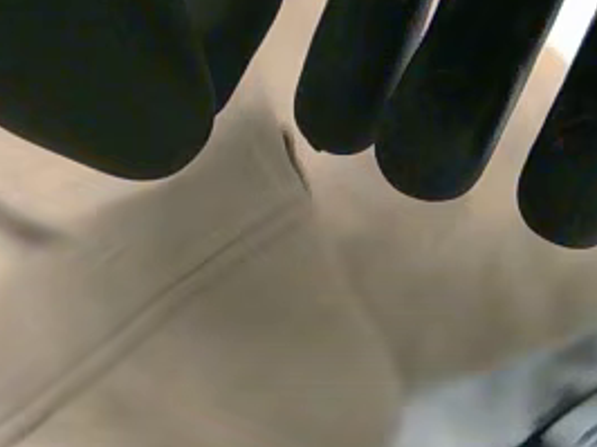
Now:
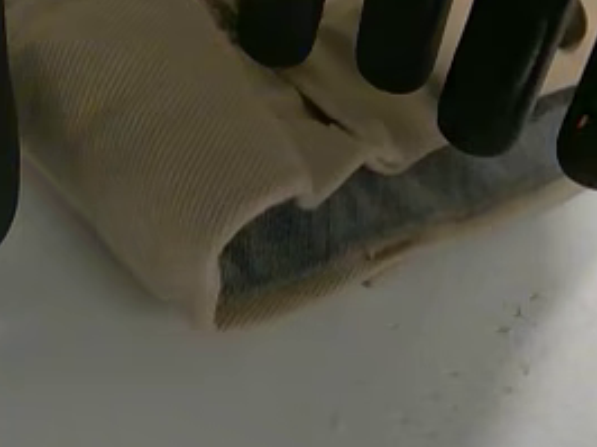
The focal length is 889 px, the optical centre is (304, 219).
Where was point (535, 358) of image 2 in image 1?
out of view
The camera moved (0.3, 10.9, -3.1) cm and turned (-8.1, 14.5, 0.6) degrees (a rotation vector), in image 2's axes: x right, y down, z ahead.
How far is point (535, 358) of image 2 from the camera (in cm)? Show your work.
Same point in image 1: out of view, so can't triangulate
Depth: about 14.6 cm
